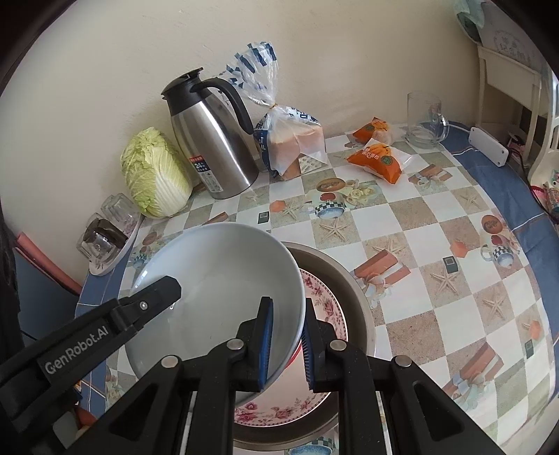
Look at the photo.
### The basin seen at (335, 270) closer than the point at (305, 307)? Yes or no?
No

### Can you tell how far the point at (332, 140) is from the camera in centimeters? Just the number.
45.0

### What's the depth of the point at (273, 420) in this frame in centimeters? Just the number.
14.5

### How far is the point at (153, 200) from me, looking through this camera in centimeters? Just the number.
38.6

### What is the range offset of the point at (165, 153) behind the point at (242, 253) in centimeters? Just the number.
21.2

